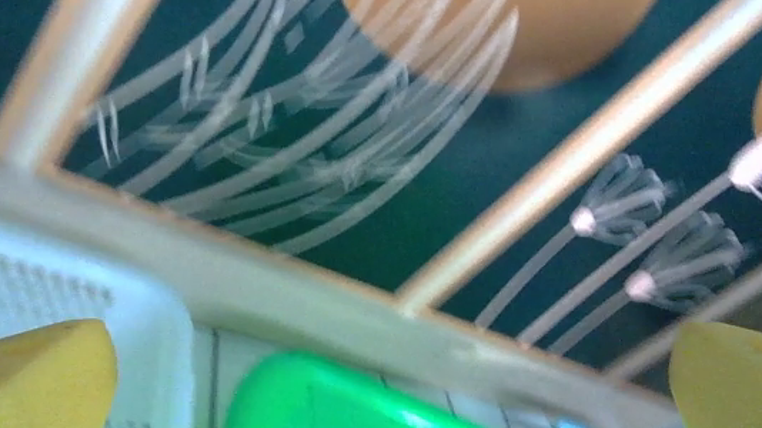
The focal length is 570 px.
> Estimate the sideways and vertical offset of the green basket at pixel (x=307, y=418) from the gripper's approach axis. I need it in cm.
Aligning the claw with the green basket at pixel (x=307, y=418) in the gripper's own frame takes 6.1 cm left and 31.5 cm down.
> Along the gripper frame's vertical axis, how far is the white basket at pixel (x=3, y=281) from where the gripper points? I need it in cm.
For the arm to point straight at the white basket at pixel (x=3, y=281), its up/down shift in the gripper's own frame is 15.4 cm down.
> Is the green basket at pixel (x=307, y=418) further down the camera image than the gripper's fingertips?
Yes.
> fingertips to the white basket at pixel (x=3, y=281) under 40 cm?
Yes.
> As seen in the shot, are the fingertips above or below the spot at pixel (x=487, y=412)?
The fingertips appear above the spot at pixel (x=487, y=412) in the shot.
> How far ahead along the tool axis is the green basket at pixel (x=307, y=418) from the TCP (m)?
Roughly 0.228 m ahead of the tips.
